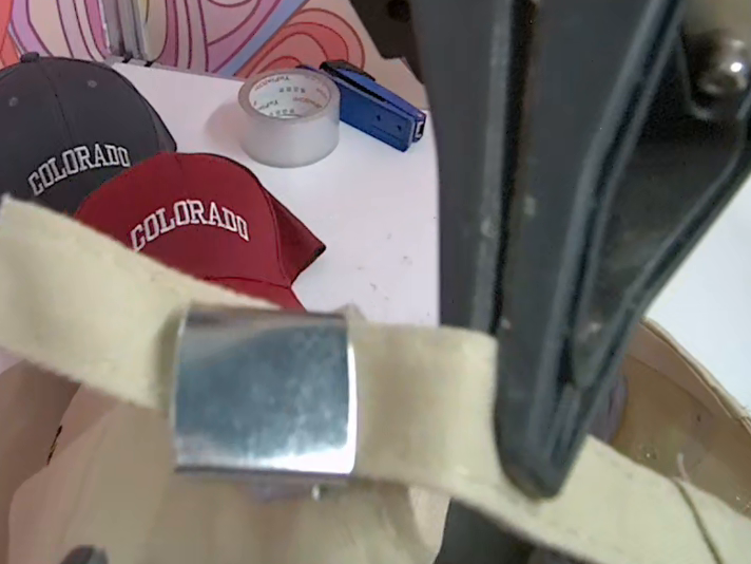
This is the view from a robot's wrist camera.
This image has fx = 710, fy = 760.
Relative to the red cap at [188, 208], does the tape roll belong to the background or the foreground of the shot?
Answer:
the background
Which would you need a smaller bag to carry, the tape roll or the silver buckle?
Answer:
the silver buckle
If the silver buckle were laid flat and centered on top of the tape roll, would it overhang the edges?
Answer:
no
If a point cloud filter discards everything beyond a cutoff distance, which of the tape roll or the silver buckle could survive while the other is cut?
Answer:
the silver buckle
